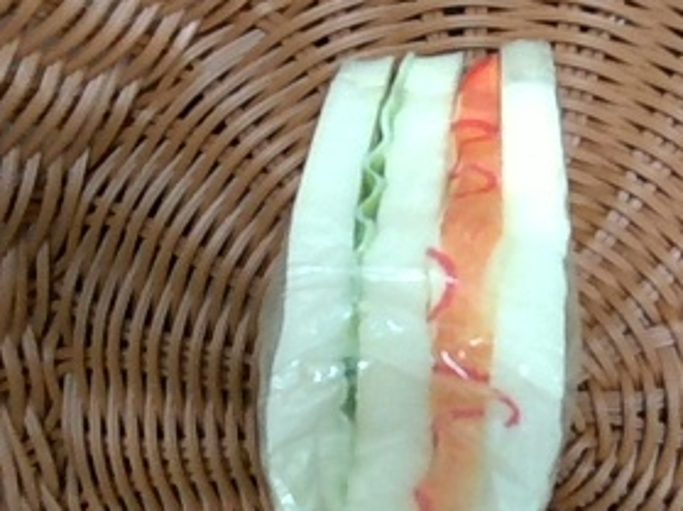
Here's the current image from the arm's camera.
Question: What is the direct line distance between the sandwich near (417,348) and the point at (471,499)? Use centimeters. Number only.
Answer: 2.5

